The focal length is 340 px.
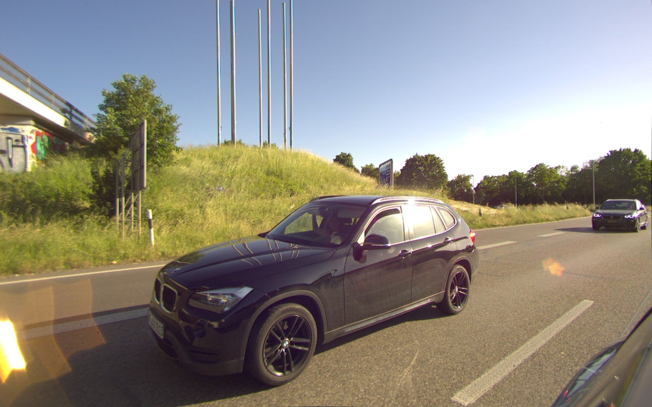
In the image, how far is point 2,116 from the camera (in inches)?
596

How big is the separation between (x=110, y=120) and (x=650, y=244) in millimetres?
24078

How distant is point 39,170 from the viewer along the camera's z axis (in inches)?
571

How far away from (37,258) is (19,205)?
12.3ft

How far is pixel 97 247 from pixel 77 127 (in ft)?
51.0

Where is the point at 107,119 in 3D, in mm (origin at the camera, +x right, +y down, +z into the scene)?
(-11539, -4192, 18205)

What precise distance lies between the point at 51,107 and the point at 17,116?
1.77 m

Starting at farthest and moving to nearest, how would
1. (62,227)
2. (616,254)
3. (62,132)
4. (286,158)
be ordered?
1. (286,158)
2. (62,132)
3. (616,254)
4. (62,227)

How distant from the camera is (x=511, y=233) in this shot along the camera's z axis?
1443 centimetres

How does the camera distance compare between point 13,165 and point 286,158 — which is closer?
point 13,165

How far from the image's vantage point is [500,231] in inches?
613

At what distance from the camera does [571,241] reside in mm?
11968

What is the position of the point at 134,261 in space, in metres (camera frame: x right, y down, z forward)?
(-4.33, 1.37, 7.79)

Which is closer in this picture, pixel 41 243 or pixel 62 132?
pixel 41 243

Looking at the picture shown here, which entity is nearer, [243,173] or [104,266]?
[104,266]

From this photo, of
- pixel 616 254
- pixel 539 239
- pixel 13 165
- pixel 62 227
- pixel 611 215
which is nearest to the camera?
pixel 62 227

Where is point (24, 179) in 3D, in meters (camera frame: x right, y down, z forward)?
(-12.58, -0.80, 14.28)

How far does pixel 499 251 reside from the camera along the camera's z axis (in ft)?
31.4

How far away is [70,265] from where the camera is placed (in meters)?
7.16

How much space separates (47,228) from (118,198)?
10.0 ft

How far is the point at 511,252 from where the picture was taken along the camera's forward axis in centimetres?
943

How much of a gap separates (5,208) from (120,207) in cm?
268

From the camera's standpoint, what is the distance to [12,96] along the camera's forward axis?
13.5 metres
